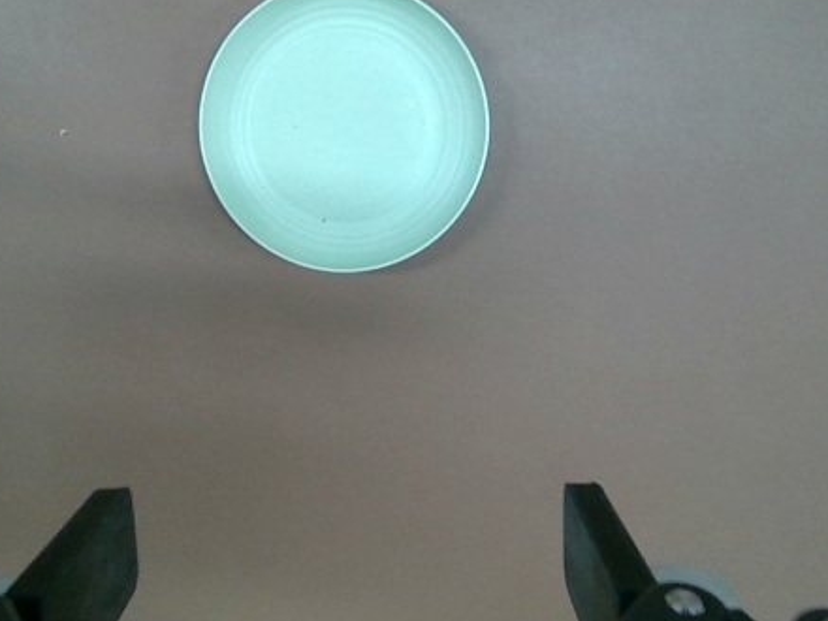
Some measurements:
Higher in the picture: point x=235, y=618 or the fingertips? In the picture, the fingertips appear higher than point x=235, y=618.
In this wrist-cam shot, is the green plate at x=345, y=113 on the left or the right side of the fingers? For the green plate, it's left.
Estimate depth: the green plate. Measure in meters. 0.580 metres from the camera.
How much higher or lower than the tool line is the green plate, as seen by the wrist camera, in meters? 0.106 metres up in the tool frame.
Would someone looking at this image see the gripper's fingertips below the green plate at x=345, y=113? Yes.
